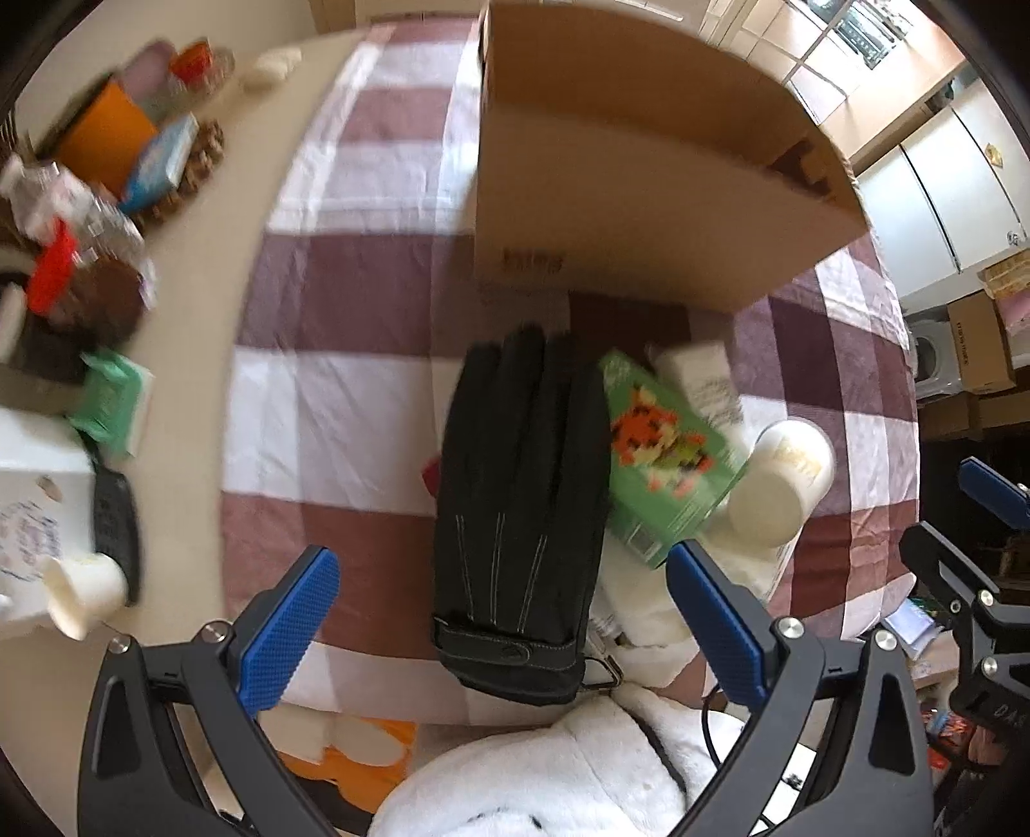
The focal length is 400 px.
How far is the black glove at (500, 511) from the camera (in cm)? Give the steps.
Real size ≈ 8.5 cm
Edges: (436, 505), (606, 522)
Apparent size = sqrt((606 - 436)^2 + (522 - 505)^2) = 171 px
Depth = focal length * real size / apparent size = 400 * 8.5 / 171 = 19.9 cm
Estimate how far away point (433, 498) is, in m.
0.27
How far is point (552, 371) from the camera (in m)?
0.21
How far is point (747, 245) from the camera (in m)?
0.21
